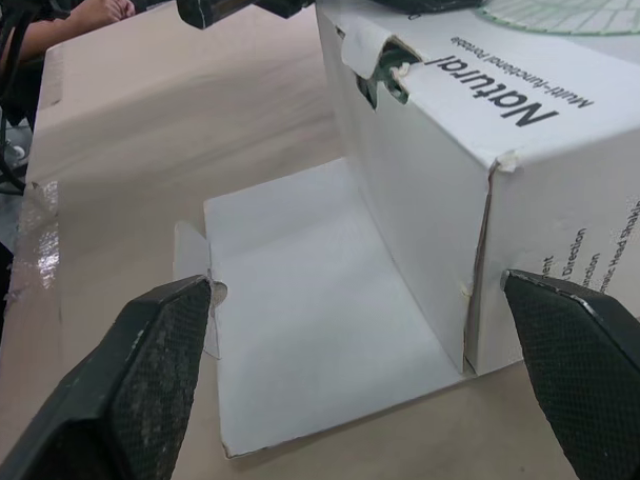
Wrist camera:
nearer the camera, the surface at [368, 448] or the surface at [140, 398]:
the surface at [140, 398]
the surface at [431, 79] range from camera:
0.105 m
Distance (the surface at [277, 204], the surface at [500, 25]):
0.123 m
